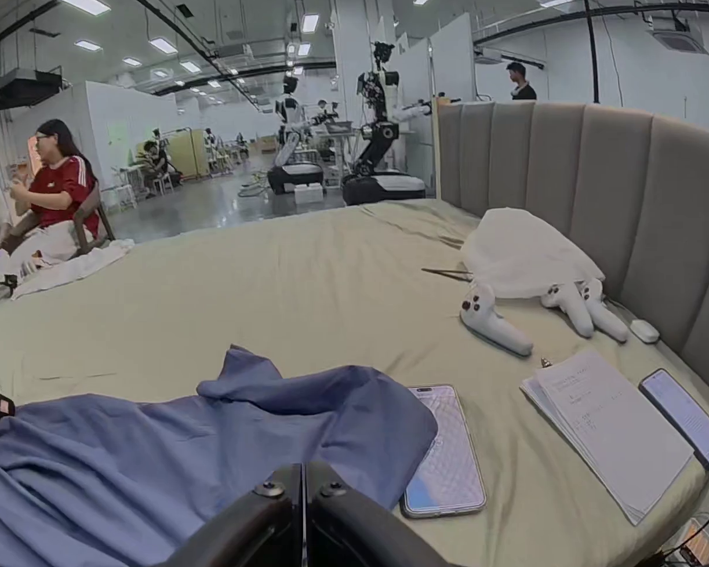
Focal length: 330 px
Query: In this photo, does the surface at 389,71 lie less than 110 cm from the point the shot was taken from? Answer yes or no.
Result: No
Query: depth check: the surface at 204,488 vs the surface at 55,242, which is farther
Reply in plain English.
Result: The surface at 55,242 is more distant.
Query: Is the surface at 310,349 or the surface at 450,444 the nearer one? Reply in plain English.
Result: It looks like the surface at 450,444 is nearer.
Query: Please give distance of the surface at 389,71 from the surface at 55,242. Reply in plain English.
Result: Roughly 265.4 cm in a straight line.
Query: I want to know how far the surface at 450,444 is from the surface at 310,349. Reply in plain English.
Result: Around 22.2 cm.
Query: If I'm looking through this camera, how far away is the surface at 197,463? Reply in plain English.
Result: It's about 26.1 cm away.
